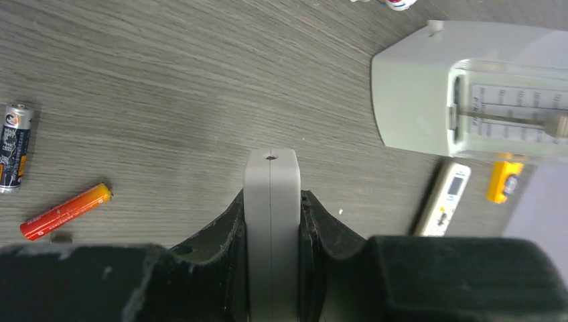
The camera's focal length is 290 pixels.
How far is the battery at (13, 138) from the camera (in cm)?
13.9
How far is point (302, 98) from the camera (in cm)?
22.0
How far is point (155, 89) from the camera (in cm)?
16.4
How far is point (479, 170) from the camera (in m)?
0.432
